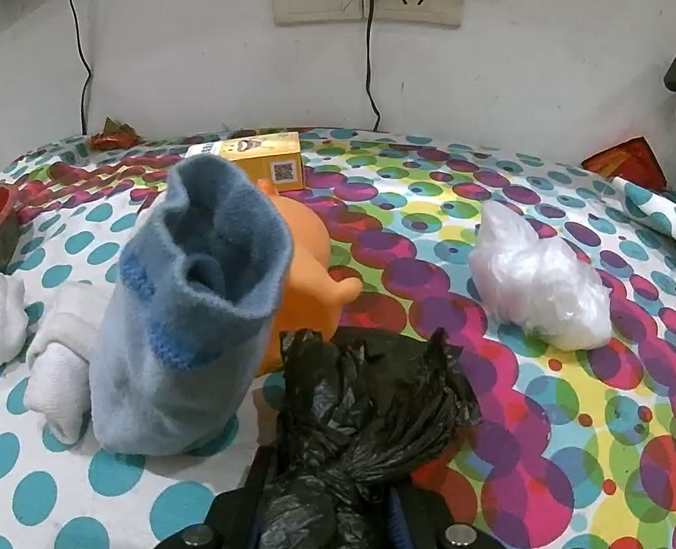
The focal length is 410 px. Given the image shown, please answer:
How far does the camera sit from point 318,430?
9.6 cm

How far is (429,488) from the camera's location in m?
0.115

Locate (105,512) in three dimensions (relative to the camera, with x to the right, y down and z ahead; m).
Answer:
(-0.082, 0.079, 0.106)

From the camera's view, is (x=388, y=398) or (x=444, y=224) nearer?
(x=388, y=398)

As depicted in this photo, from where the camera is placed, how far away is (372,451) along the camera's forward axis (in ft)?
0.299

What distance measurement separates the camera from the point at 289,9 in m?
0.324

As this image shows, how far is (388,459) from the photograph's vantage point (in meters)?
0.090

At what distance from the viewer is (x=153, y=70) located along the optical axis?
39.0 cm

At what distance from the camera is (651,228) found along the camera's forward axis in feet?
0.832

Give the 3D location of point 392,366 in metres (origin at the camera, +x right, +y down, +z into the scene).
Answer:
(0.015, 0.025, 0.111)

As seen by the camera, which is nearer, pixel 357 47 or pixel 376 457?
pixel 376 457

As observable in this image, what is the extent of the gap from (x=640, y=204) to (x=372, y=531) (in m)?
0.296

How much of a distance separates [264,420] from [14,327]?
0.145 metres

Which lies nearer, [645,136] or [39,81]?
[645,136]

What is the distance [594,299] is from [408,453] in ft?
0.360

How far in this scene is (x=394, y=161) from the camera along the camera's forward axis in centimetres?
32.6

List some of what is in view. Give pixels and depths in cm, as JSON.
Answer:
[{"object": "spotty cloth", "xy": [599, 455], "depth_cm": 11.7}, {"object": "white wall", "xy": [203, 60], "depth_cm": 37.6}]

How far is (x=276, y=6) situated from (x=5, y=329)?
34.7cm
